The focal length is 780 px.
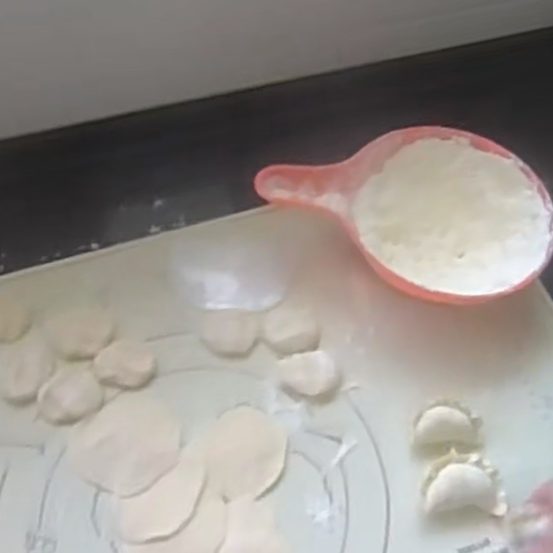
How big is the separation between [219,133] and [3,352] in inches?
14.27

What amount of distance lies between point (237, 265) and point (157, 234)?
8.0cm

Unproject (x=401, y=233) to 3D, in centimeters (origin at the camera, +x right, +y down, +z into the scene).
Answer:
(10.7, -3.8, 66.4)

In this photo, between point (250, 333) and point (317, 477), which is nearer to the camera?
point (317, 477)

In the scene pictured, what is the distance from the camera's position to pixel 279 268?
0.649 metres

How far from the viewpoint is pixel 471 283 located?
601 mm

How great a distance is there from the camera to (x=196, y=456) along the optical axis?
0.572 meters

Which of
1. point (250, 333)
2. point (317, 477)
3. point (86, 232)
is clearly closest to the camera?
point (317, 477)

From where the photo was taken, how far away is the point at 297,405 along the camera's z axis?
592 millimetres

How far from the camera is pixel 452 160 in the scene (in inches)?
26.16

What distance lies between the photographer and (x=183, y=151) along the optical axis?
0.862 meters

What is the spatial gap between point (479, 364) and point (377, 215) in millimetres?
143

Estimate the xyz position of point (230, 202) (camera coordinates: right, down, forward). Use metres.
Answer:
(-0.052, -0.085, 0.892)

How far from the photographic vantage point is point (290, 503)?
552 millimetres

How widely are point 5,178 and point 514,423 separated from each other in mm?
517

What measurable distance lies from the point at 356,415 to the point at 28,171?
415mm

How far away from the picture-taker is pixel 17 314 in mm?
635

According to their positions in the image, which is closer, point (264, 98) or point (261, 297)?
point (261, 297)

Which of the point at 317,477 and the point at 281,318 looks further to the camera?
the point at 281,318

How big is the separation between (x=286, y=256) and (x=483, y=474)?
23.1 cm

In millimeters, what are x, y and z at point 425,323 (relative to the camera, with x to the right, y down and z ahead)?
(121, 37, 630)

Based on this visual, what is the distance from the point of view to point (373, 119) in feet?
2.959

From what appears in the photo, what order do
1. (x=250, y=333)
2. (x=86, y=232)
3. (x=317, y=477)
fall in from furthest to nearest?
(x=86, y=232) → (x=250, y=333) → (x=317, y=477)
